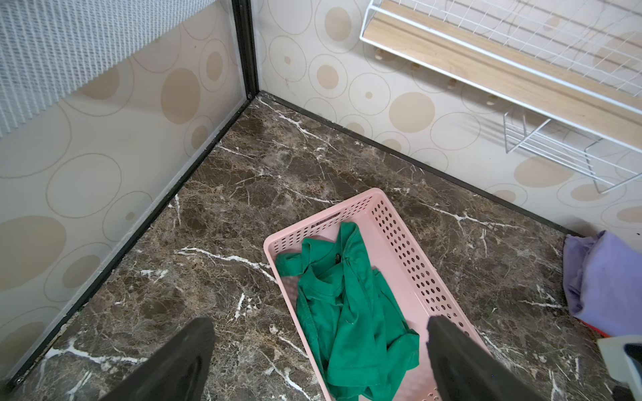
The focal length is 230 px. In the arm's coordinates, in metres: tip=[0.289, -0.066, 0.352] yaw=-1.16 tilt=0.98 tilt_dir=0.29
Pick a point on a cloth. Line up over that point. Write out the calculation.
Cloth: pixel (362, 340)
Going straight down, the gripper lands at: (285, 330)
Offset right in the image ≈ 0.118 m
Offset up in the image ≈ -0.014 m
Image right, in the arm's axes = (cos(yaw), sin(yaw)) = (cos(-1.16), sin(-1.16)) = (0.399, -0.917)
Image up, in the arm's axes = (-sin(yaw), cos(yaw)) = (0.917, 0.399)
Move = offset right × image right + offset up × image up = 0.118 × (0.399, -0.917) + (-0.014) × (0.917, 0.399) = (0.034, -0.114) m
Goal = tip + move = (0.289, -0.066) + (0.034, -0.114) = (0.323, -0.180) m
Length of the move = √(0.034² + (-0.114)²) = 0.119 m
Lined up already (within 0.02 m)? 0.119 ≥ 0.02, so no
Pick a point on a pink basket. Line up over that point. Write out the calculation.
Pink basket: pixel (422, 294)
Going straight down, the gripper lands at: (285, 330)
Offset right in the image ≈ 0.262 m
Offset up in the image ≈ 0.056 m
Image right, in the arm's axes = (cos(yaw), sin(yaw)) = (cos(-1.16), sin(-1.16)) = (0.399, -0.917)
Image up, in the arm's axes = (-sin(yaw), cos(yaw)) = (0.917, 0.399)
Move = offset right × image right + offset up × image up = 0.262 × (0.399, -0.917) + 0.056 × (0.917, 0.399) = (0.156, -0.218) m
Goal = tip + move = (0.289, -0.066) + (0.156, -0.218) = (0.445, -0.284) m
Length of the move = √(0.156² + (-0.218)²) = 0.268 m
Lined up already (within 0.02 m)? 0.268 ≥ 0.02, so no
